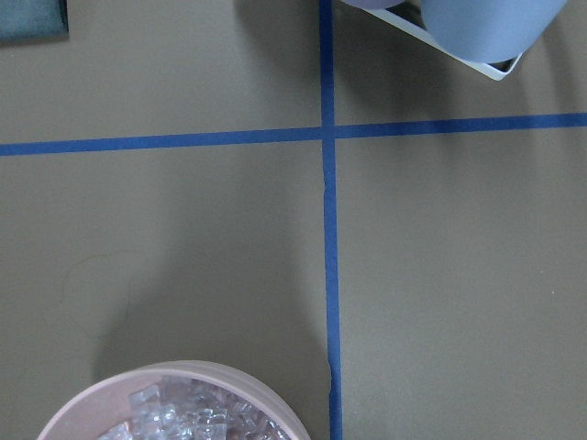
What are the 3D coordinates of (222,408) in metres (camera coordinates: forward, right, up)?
(0.310, -0.053, -0.139)

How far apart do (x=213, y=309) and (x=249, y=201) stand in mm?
94

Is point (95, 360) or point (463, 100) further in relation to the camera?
point (95, 360)

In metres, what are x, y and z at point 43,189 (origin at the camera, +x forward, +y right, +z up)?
(0.363, -0.215, 0.025)

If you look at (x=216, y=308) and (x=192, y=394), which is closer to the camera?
(x=192, y=394)

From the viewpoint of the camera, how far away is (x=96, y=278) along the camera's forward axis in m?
0.359

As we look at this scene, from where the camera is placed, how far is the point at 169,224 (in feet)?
1.151

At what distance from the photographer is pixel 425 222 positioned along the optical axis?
1.073 ft

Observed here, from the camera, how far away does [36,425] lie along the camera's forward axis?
367 millimetres

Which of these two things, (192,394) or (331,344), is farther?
(331,344)

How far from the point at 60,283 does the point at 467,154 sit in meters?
0.351

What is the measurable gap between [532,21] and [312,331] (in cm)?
25.3

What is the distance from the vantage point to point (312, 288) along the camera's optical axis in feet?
1.109

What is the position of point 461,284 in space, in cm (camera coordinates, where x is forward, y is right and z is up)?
(32.5, 12.8, -5.1)

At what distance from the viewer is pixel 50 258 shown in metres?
0.364

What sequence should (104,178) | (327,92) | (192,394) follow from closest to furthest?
1. (192,394)
2. (327,92)
3. (104,178)

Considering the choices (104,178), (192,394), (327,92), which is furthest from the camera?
(104,178)

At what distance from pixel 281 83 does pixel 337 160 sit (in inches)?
3.02

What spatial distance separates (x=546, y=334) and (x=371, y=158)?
18.6cm

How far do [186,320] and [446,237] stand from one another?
218 millimetres

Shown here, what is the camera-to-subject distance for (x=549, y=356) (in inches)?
12.52

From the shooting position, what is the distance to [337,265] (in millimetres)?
336

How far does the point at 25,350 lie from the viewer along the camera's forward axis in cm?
36.8
